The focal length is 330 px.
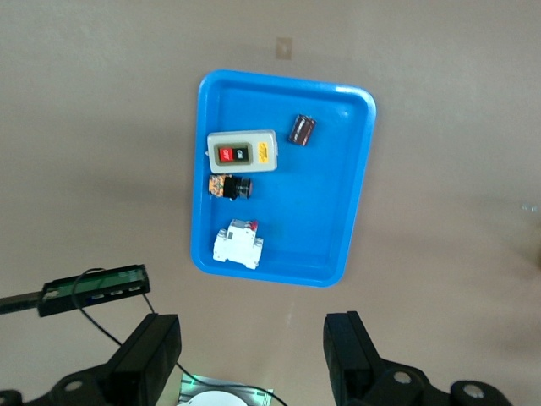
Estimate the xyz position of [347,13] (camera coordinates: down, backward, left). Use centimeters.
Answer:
(-27.4, -46.3, -10.5)

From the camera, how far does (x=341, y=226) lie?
1.788ft

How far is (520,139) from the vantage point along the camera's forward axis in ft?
1.66

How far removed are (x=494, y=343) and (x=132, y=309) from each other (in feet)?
2.30

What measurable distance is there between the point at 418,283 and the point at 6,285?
0.78 m

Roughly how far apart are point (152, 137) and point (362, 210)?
1.199 ft

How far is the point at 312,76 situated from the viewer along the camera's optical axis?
19.33 inches

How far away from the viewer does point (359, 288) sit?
0.60 meters

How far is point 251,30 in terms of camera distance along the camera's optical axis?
1.557 ft

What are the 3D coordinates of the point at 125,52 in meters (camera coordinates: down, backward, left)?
(-0.232, -0.491, 0.223)

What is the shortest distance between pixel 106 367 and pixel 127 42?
504mm

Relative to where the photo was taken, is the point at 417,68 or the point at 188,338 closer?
the point at 417,68

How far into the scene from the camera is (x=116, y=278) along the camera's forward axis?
40.8 cm

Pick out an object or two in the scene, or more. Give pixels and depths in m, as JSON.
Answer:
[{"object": "blue tray", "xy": [338, 168], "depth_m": 0.531}, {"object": "white breaker", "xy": [237, 245], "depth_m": 0.541}, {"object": "grey switch box", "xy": [243, 152], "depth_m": 0.477}]

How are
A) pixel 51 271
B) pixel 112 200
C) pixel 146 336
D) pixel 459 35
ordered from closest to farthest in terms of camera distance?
1. pixel 146 336
2. pixel 459 35
3. pixel 112 200
4. pixel 51 271

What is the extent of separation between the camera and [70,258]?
60.2cm

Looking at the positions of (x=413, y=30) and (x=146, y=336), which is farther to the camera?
(x=413, y=30)

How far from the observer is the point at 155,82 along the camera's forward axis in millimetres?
502
